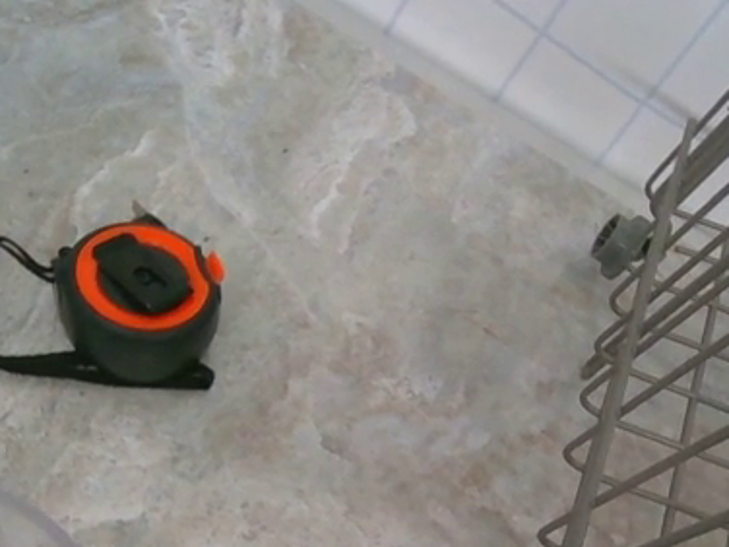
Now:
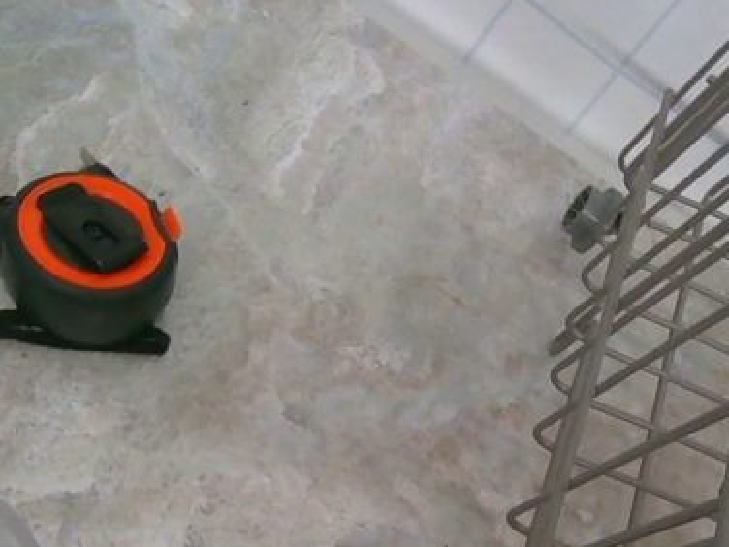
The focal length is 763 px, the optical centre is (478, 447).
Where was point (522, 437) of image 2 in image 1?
[554, 461]
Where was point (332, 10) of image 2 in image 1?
[365, 60]
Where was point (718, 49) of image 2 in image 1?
out of view
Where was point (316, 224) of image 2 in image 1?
[352, 262]
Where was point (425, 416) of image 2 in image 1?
[458, 443]
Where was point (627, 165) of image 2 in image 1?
[653, 193]
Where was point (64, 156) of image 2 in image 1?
[118, 208]
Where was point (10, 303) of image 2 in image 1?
[69, 345]
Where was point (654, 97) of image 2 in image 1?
[678, 127]
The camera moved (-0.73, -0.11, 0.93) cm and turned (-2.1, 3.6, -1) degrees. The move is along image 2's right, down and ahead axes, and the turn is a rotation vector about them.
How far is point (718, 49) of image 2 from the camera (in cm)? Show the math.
Match in image 1: out of view, so can't triangulate
Depth: about 41.1 cm
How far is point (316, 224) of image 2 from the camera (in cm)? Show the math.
Match in image 1: (352, 262)
Lens distortion: small
With the camera's turn undone = (352, 262) rotated by (2.1, -3.6, 1) degrees = (304, 227)
Disparity in x = 304 - 316 = -12 px
Pixels from centre = 304 - 478 = -174 px
Depth = (focal length * move right - pixels from centre * move ahead) / disparity = (763 * (-0.73) - (-174) * 0.93) / (-12) = (-556.99 - (-161.82)) / (-12) = -395.17 / (-12) = 32.9 cm
